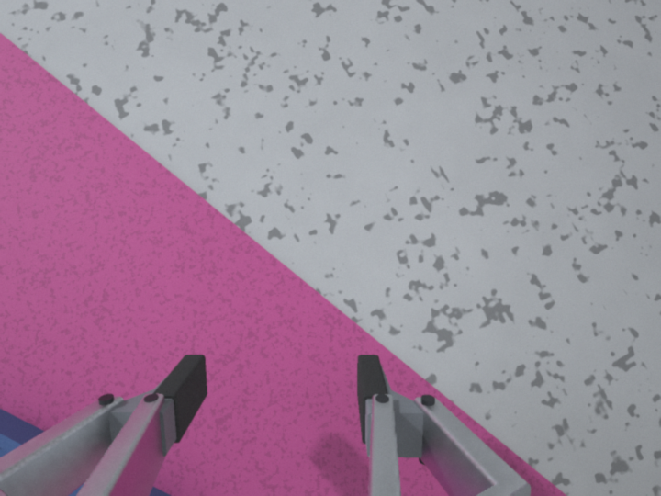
At what distance from the camera does point <653, 195> appear (mm)? Roughly is fine.
244 millimetres
For this image, determine the depth of point <271, 310>. (in mm) Roughly is fine.
214 millimetres
Point <304, 487> is how far from the camera (mm)? Roughly is fine.
199 millimetres
What's the distance to point <326, 445> from the camera position (mm)? Roughly is fine.
204 millimetres
What distance separates point <576, 238> from the camera (mm)? Roughly is fine.
235 millimetres
